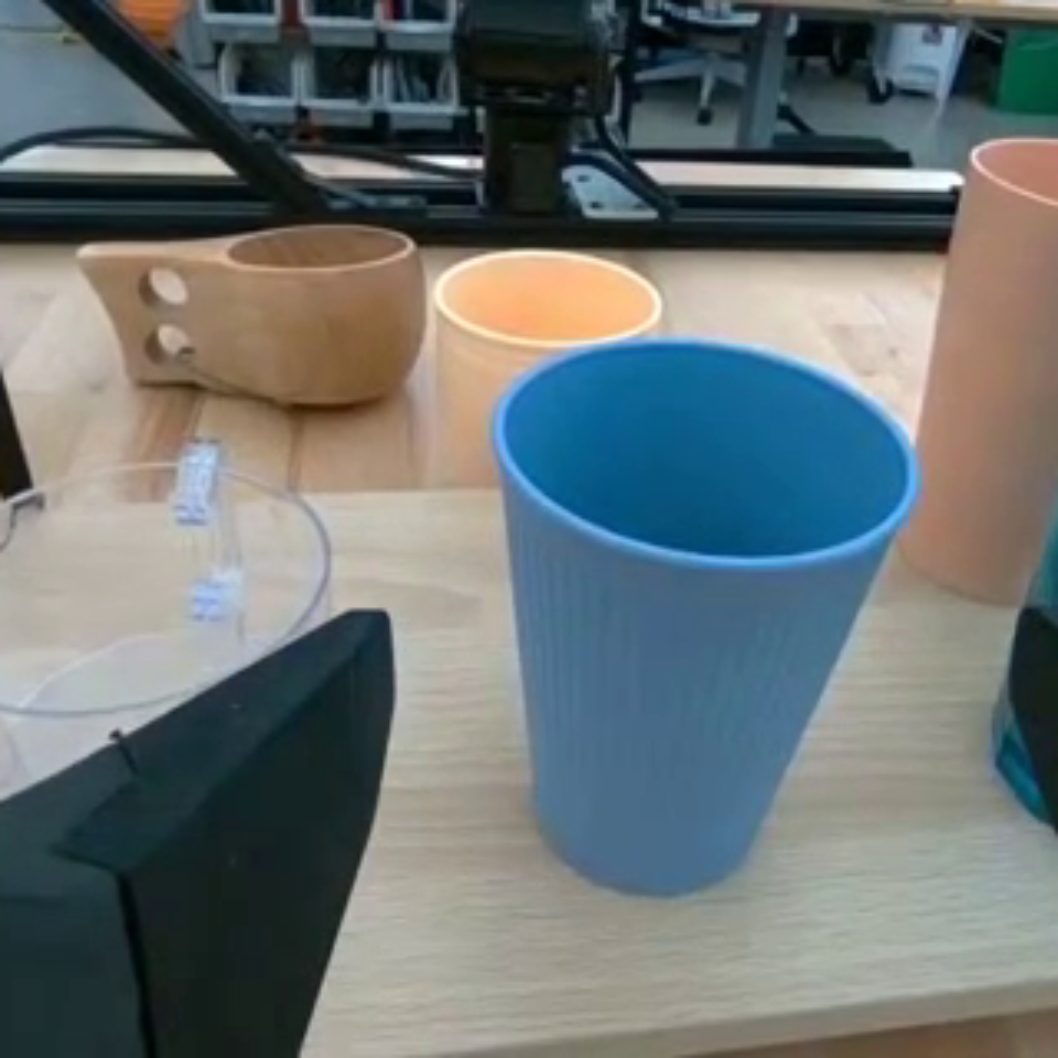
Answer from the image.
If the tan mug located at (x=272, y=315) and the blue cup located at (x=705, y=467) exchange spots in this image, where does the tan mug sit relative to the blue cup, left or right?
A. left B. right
B.
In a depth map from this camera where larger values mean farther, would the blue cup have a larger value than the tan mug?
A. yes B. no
B.
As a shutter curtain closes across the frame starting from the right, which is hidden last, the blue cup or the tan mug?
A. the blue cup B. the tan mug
B.
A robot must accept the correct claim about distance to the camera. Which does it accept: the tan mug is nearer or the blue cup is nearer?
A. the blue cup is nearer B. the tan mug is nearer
A.
